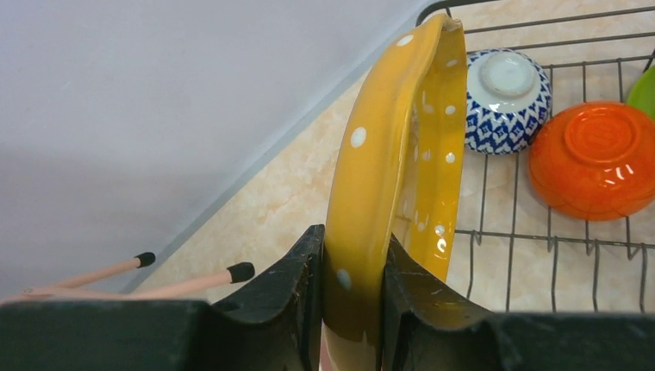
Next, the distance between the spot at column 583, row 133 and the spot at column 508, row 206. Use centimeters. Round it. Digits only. 10
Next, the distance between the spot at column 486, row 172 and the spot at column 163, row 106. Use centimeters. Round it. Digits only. 37
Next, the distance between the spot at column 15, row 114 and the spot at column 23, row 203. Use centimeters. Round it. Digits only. 12
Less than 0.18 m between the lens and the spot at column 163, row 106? no
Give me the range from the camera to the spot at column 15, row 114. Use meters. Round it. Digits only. 0.37
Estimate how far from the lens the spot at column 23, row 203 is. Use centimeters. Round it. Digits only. 43
